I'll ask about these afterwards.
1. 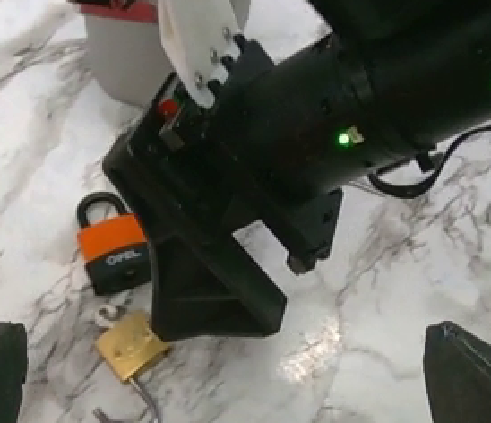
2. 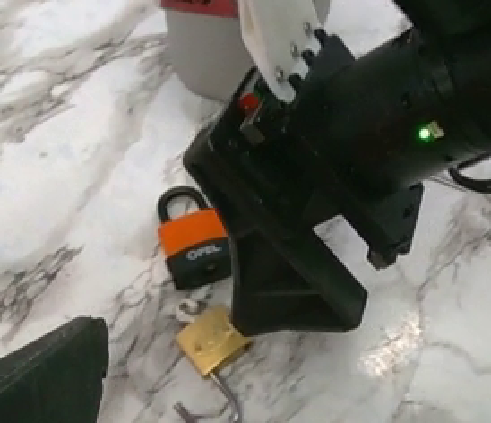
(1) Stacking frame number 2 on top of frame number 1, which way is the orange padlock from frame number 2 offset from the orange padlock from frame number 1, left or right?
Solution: right
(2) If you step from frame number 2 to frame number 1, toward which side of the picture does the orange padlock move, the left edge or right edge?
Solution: left edge
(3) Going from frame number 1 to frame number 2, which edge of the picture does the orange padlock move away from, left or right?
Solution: left
